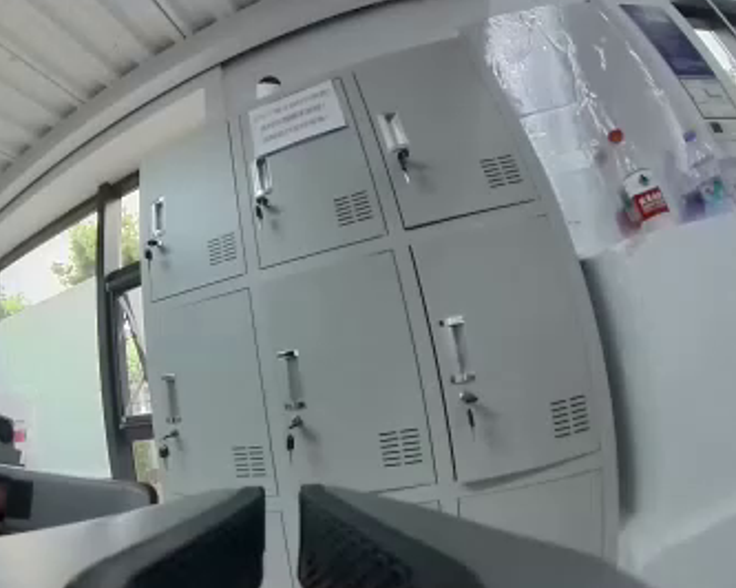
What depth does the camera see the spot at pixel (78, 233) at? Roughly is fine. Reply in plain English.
The camera sees the spot at pixel (78, 233) at a depth of 180 centimeters.
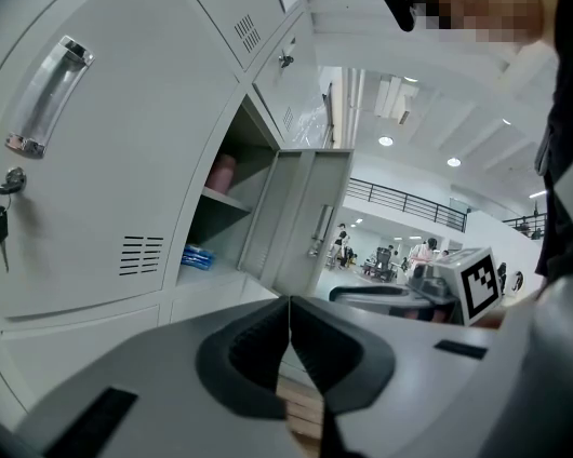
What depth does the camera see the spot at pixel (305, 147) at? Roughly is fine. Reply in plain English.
The camera sees the spot at pixel (305, 147) at a depth of 82 centimeters.
